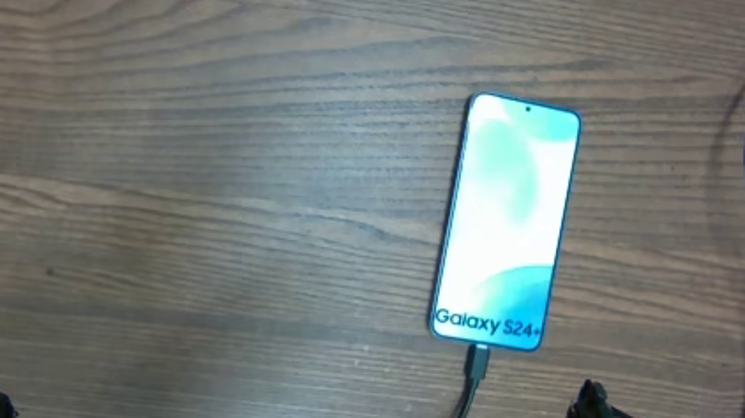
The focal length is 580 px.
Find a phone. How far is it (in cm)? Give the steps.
Pixel: (519, 133)
Edge pixels: (484, 342), (527, 101)
Span in pixels = sqrt((527 - 484)**2 + (342 - 101)**2) = 245 px
Real span ~ 15.6 cm
Depth = focal length * real span / span in pixels = 580 * 15.6 / 245 = 36.9 cm
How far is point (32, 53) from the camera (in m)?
0.341
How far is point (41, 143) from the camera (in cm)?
34.2
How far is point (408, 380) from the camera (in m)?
0.368
